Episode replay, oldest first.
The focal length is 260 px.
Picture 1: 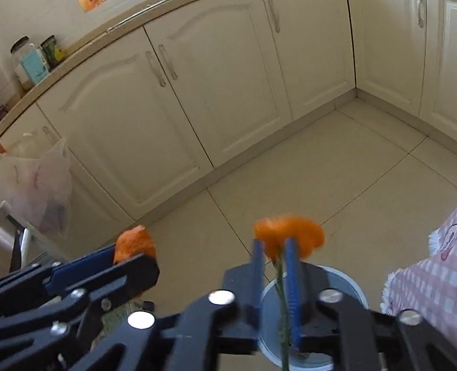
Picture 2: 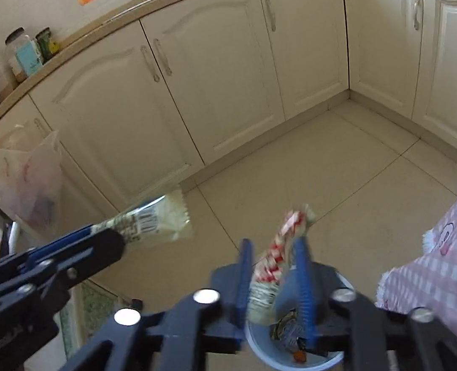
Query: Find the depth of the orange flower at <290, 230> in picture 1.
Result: 0.123 metres
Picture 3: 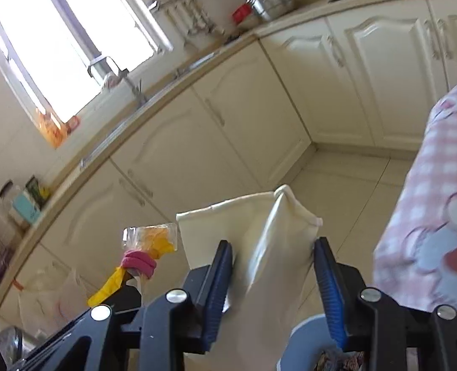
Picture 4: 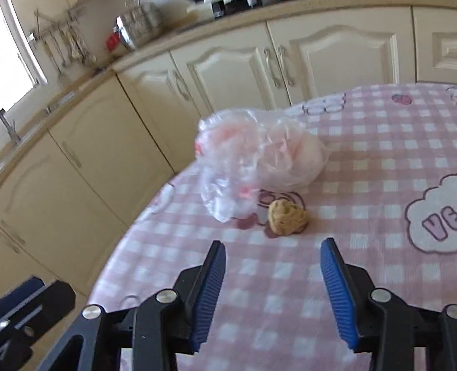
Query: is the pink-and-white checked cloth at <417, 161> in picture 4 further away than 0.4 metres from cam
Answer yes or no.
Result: no
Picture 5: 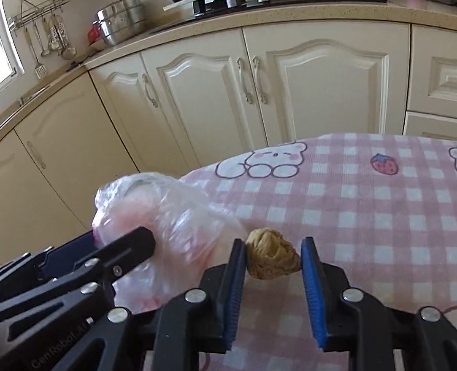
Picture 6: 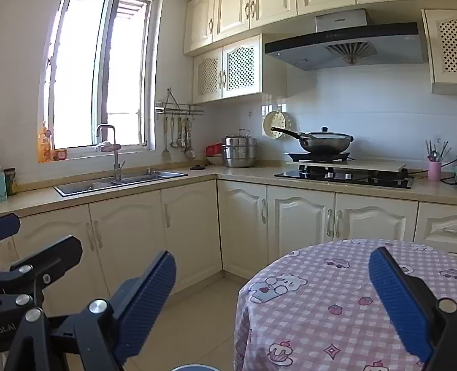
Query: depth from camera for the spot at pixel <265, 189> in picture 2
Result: 1.057 metres
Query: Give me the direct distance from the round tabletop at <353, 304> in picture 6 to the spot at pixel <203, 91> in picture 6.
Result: 2.028 metres
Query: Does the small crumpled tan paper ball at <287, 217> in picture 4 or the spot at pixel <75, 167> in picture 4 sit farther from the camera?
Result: the spot at pixel <75, 167> in picture 4
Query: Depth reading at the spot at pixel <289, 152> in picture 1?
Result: 1.166 metres
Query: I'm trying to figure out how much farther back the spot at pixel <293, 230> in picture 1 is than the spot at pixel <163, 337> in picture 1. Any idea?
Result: 0.056 metres
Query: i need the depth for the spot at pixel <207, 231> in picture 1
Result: 1.045 metres
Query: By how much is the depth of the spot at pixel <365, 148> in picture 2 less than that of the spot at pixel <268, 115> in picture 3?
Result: 0.214 metres
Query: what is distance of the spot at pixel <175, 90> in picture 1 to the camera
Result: 0.864 metres
